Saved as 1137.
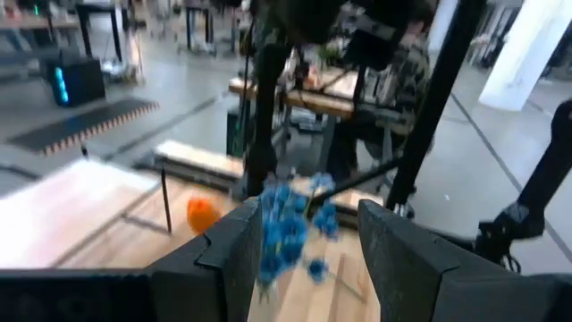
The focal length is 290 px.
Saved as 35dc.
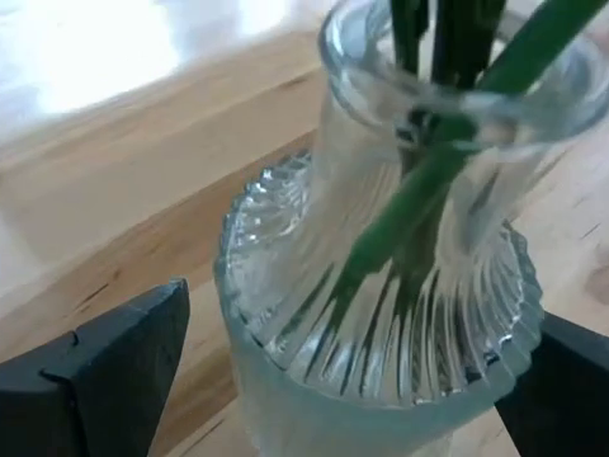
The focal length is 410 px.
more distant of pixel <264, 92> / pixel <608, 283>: Pixel <264, 92>.
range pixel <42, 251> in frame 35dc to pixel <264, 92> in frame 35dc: 5.8 inches.
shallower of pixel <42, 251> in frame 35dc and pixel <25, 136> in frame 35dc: Pixel <42, 251> in frame 35dc.
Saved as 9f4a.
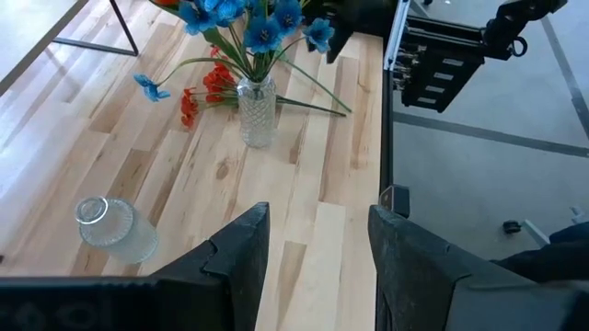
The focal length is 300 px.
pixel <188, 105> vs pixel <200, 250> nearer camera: Pixel <200, 250>.
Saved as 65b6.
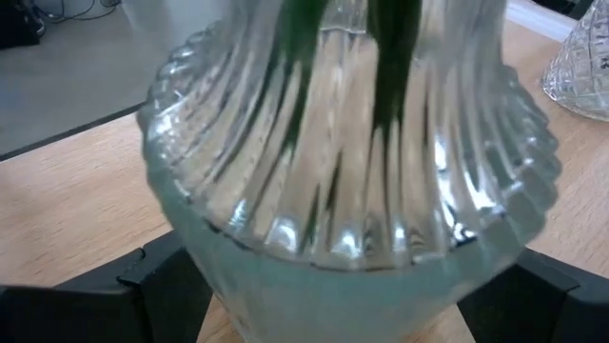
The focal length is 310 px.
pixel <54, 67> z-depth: 76.5 inches.
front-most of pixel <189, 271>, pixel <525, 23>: Pixel <189, 271>.
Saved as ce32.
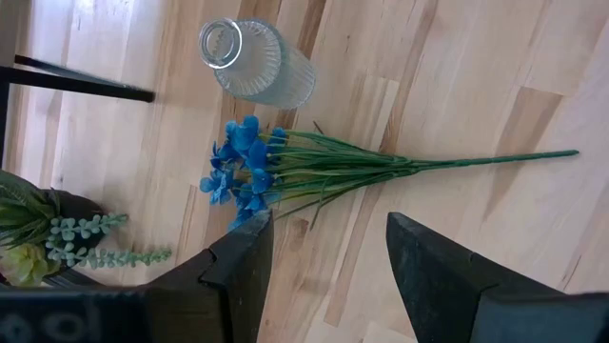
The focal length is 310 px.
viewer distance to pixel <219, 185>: 11.7 inches.
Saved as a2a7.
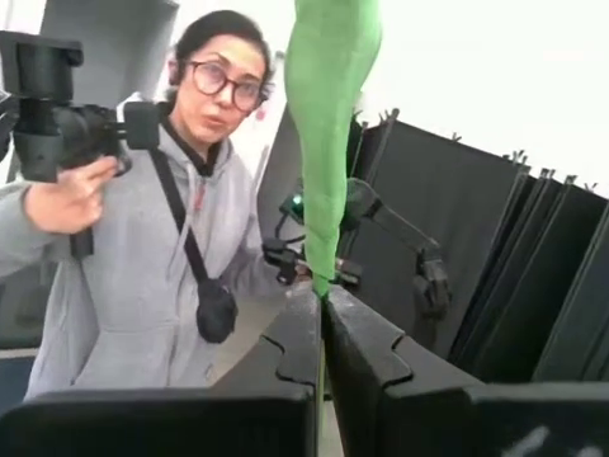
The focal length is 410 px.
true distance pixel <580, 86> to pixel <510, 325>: 50.9 inches.
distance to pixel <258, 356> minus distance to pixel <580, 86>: -79.5 inches.
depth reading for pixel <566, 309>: 88.0 inches.
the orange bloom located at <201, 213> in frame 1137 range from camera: 11.8 inches.
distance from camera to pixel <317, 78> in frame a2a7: 3.7 inches.
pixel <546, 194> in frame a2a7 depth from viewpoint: 84.6 inches.
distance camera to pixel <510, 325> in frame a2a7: 91.3 inches.
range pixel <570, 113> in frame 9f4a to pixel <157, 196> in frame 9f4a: 93.7 inches.
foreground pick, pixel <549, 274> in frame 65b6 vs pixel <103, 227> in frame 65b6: Pixel <549, 274> in frame 65b6.
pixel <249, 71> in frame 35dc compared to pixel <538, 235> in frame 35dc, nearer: Pixel <538, 235> in frame 35dc.
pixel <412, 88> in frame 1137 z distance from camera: 61.9 inches.
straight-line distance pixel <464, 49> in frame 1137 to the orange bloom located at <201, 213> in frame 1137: 19.6 inches.
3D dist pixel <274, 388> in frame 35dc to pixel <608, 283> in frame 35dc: 7.0 inches.
